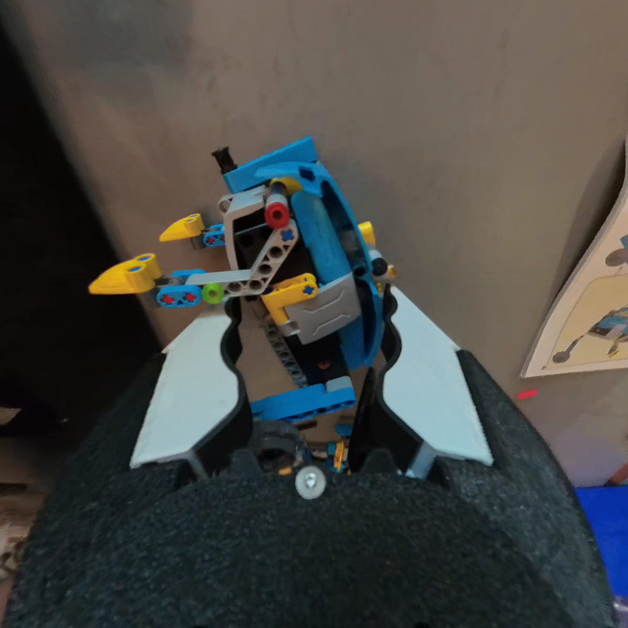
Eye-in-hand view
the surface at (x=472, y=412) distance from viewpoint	7 centimetres
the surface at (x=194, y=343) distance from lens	9 centimetres
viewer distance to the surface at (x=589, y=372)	24 centimetres
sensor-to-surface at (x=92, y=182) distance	15 centimetres
